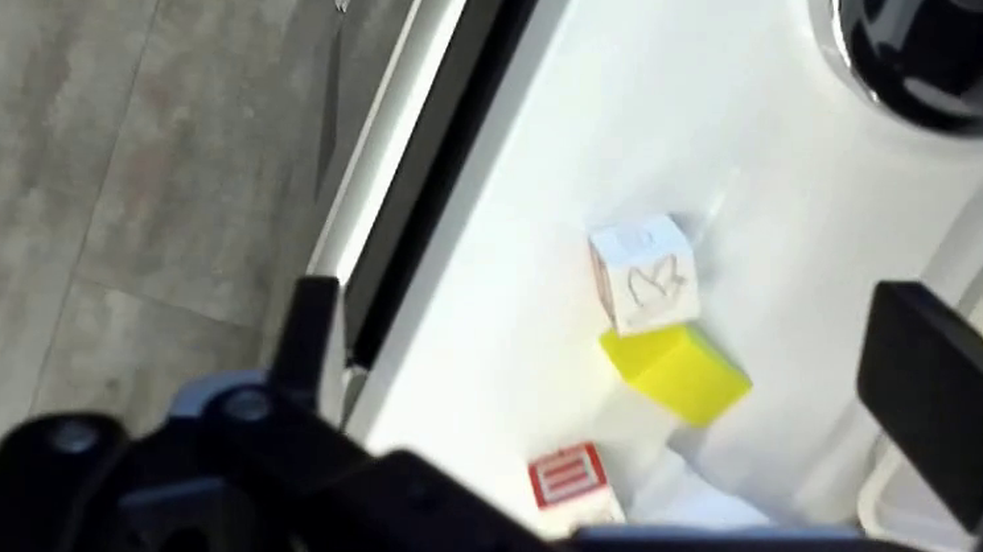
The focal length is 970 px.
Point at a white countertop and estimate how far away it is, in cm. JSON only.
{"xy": [821, 223], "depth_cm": 36.3}
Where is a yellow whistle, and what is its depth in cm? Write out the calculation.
Position in the image: (677, 371)
Edge pixels: (644, 396), (703, 333)
Size in the image = √((703 − 644)² + (396 − 333)²) = 86 px
Real size ≈ 3.2 cm
Depth = focal length × real size ÷ size in the image = 970 × 3.2 ÷ 86 = 36.1 cm
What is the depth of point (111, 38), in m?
1.167
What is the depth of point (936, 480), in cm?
13.8
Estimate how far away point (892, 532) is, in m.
0.382
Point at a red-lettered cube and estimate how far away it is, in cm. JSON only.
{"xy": [567, 477], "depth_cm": 38.0}
